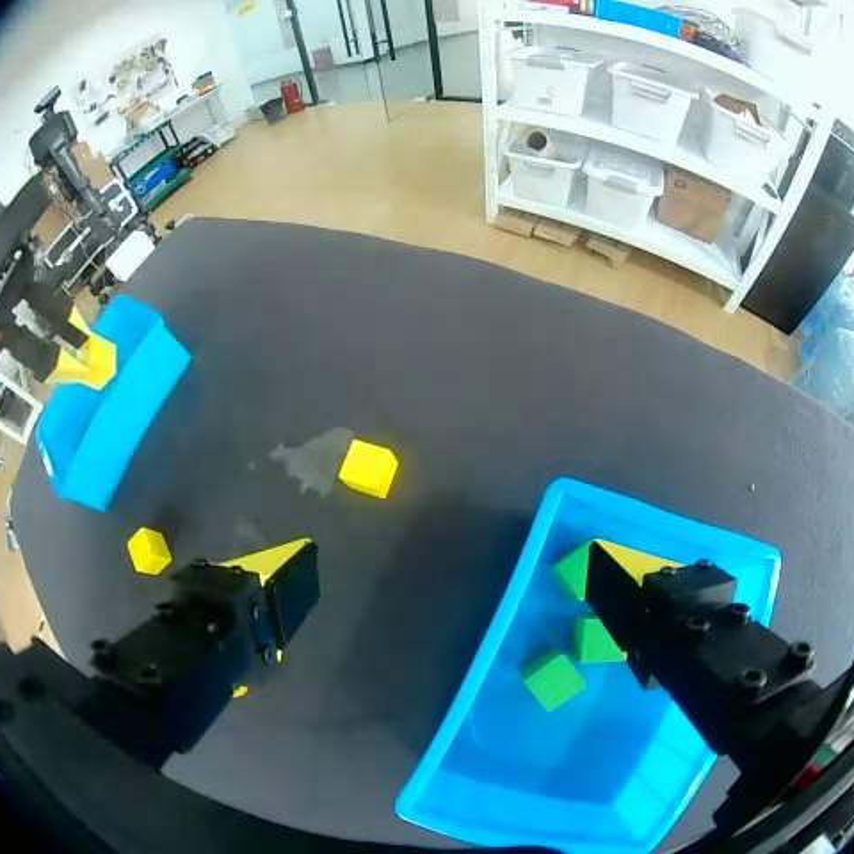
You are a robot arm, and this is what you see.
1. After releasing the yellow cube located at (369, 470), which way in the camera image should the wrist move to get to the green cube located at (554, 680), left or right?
Right.
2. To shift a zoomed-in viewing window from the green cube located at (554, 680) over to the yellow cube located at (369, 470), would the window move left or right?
Left.
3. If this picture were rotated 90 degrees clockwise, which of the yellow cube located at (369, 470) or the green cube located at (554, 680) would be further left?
The green cube.
